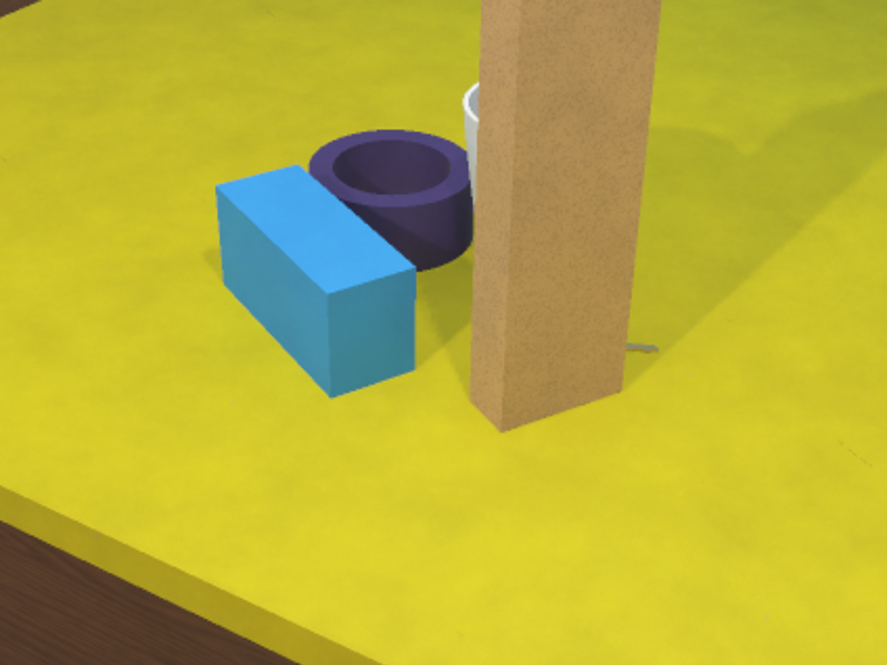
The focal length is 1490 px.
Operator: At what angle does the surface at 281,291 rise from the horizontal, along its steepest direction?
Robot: 90°
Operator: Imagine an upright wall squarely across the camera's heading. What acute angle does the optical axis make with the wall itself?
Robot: 56°
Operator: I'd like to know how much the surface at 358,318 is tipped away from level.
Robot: 90°
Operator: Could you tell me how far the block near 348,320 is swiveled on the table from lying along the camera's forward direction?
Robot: 32°
